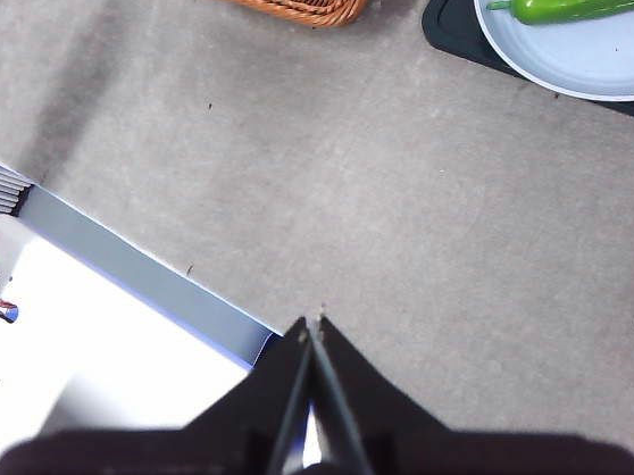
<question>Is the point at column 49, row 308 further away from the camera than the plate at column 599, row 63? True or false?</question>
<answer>True.</answer>
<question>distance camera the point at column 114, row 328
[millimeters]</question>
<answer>About 505 millimeters.</answer>
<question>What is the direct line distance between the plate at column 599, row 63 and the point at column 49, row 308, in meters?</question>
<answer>About 0.547 meters.</answer>
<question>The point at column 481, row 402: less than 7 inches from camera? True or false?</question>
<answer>False.</answer>
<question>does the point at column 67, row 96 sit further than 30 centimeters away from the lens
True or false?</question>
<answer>True.</answer>
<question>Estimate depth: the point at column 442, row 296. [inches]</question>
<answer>About 14.8 inches.</answer>
